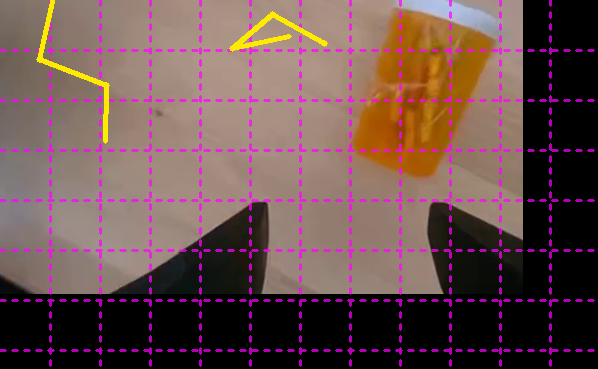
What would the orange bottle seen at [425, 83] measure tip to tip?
Somewhere around 70 mm.

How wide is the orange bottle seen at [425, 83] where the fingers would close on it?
About 39 mm, judging by the image.

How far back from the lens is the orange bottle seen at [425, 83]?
155 mm, roughly.

